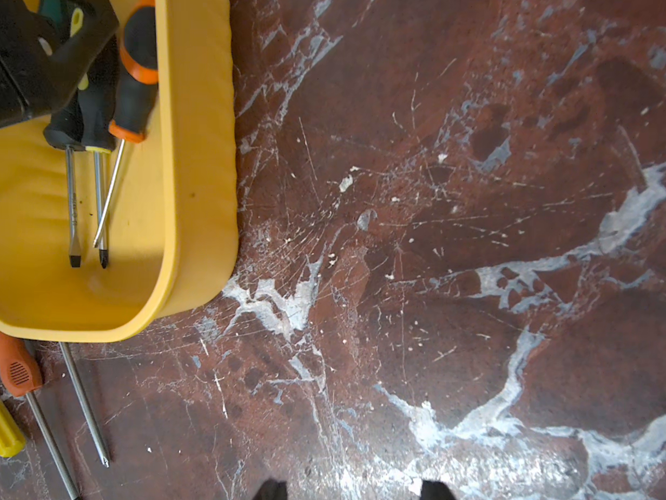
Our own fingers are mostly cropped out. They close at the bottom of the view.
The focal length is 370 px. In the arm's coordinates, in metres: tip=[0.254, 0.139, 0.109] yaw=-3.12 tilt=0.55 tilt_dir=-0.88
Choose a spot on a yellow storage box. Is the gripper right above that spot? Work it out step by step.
Yellow storage box: at (173, 215)
Where the gripper would land: (422, 381)
Offset right in the image ≈ -0.097 m
Offset up in the image ≈ 0.077 m
Image right, in the arm's axes = (cos(yaw), sin(yaw)) = (cos(-3.12), sin(-3.12)) = (-1.000, -0.022)
Image up, in the arm's axes = (-sin(yaw), cos(yaw)) = (0.022, -1.000)
Move = offset right * image right + offset up * image up = -0.097 * (-1.000, -0.022) + 0.077 * (0.022, -1.000) = (0.099, -0.075) m
Goal = tip + move = (0.254, 0.139) + (0.099, -0.075) = (0.353, 0.064) m
Length of the move = sqrt(0.099^2 + (-0.075)^2) = 0.124 m
Lined up (within 0.02 m)? 0.124 >= 0.02, so no
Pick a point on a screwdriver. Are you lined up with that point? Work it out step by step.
Screwdriver: at (0, 427)
Where the gripper would land: (422, 381)
Offset right in the image ≈ -0.341 m
Offset up in the image ≈ -0.068 m
Image right, in the arm's axes = (cos(yaw), sin(yaw)) = (cos(-3.12), sin(-3.12)) = (-1.000, -0.022)
Image up, in the arm's axes = (-sin(yaw), cos(yaw)) = (0.022, -1.000)
Move = offset right * image right + offset up * image up = -0.341 * (-1.000, -0.022) + (-0.068) * (0.022, -1.000) = (0.340, 0.076) m
Goal = tip + move = (0.254, 0.139) + (0.340, 0.076) = (0.594, 0.215) m
Length of the move = sqrt(0.340^2 + 0.076^2) = 0.348 m
Lined up (within 0.02 m)? 0.348 >= 0.02, so no
